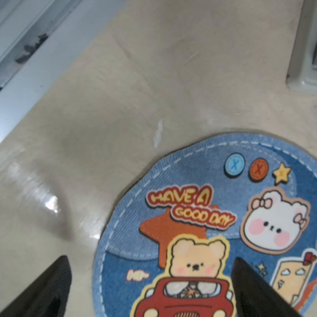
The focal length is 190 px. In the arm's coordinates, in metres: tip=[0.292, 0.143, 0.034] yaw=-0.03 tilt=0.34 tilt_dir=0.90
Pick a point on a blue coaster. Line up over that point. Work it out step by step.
Blue coaster: at (215, 228)
Where the gripper would land: (152, 243)
Offset right in the picture ≈ 0.041 m
Offset up in the picture ≈ 0.005 m
Picture right, in the arm's axes = (cos(yaw), sin(yaw)) = (cos(-0.03), sin(-0.03)) = (1.000, -0.030)
Picture up, in the arm's axes = (-sin(yaw), cos(yaw)) = (0.030, 1.000)
Move = offset right * picture right + offset up * picture up = 0.041 * (1.000, -0.030) + 0.005 * (0.030, 1.000) = (0.041, 0.004) m
Target = tip + move = (0.292, 0.143) + (0.041, 0.004) = (0.333, 0.147) m
Length of the move = sqrt(0.041^2 + 0.004^2) = 0.041 m
Lined up to begin with (within 0.02 m)? 0.041 >= 0.02, so no
